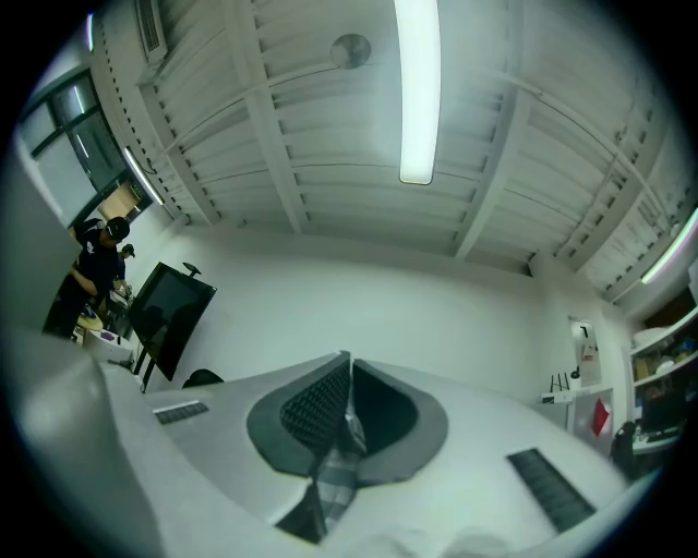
**Is the point at (438, 208) further away from the camera than the point at (240, 360)?**
yes

**Report the depth value at the point at (447, 287).**
about 1.24 meters

**Estimate the distance from the camera to the point at (425, 227).**
about 1.46 meters

**If you measured from the camera, would the point at (245, 298) or the point at (312, 221) be closer?**
the point at (245, 298)

